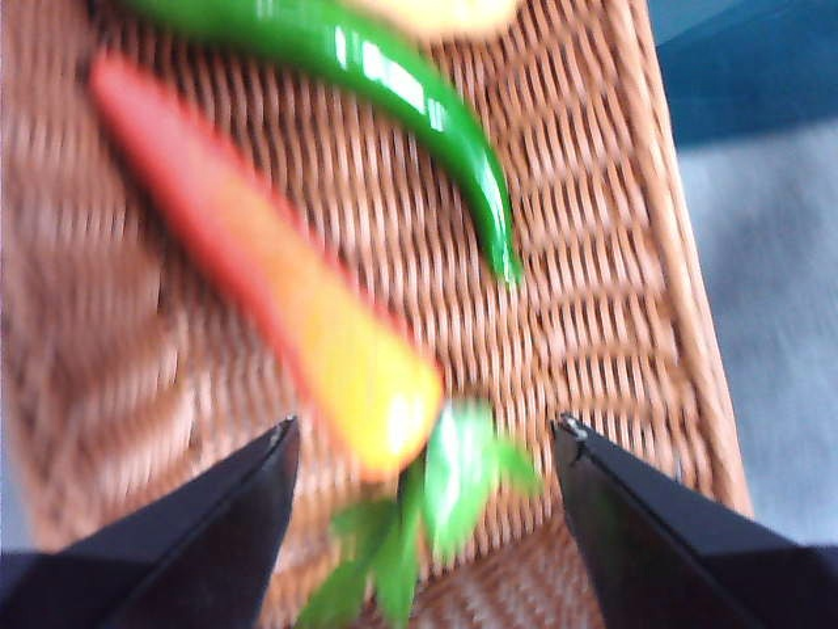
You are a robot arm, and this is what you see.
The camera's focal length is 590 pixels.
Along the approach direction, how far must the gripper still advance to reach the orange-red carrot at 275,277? About 53 mm
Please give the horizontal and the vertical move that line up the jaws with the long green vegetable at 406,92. Left 7 mm, up 72 mm
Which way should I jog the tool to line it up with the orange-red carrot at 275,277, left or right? Left
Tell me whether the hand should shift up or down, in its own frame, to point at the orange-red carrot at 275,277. Up
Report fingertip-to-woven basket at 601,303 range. About 108 mm
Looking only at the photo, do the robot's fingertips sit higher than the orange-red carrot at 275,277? No
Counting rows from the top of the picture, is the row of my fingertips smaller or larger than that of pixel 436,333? Larger
